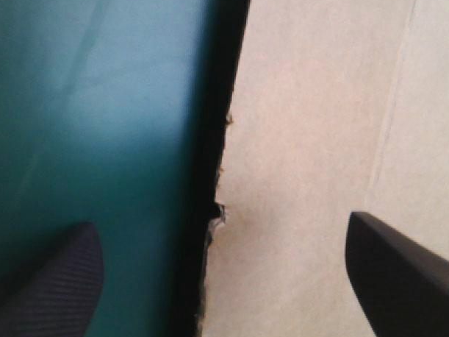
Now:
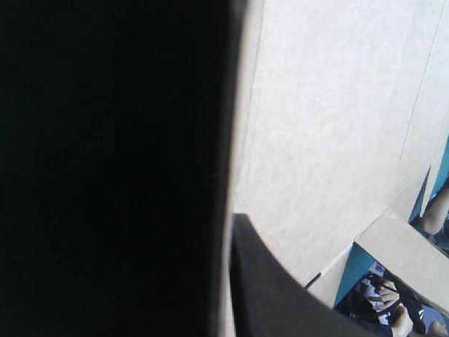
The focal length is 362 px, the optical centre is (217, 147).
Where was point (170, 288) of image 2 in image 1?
on the gripper
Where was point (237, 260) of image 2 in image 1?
on the gripper
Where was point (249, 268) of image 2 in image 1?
on the gripper
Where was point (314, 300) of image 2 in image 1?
on the gripper
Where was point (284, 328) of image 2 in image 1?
on the gripper
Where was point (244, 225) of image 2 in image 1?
on the gripper
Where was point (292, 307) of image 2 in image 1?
on the gripper
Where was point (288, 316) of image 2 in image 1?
on the gripper
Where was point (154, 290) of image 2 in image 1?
on the gripper
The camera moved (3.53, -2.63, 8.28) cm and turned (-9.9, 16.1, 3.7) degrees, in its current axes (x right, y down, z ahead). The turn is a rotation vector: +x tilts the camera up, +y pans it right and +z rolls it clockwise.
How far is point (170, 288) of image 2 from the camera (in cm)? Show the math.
In image 1: it moves with the camera, so can't triangulate
Depth by eye ≈ 7.7 cm
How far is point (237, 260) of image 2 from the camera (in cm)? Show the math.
In image 1: it moves with the camera, so can't triangulate
Depth by eye ≈ 8.9 cm
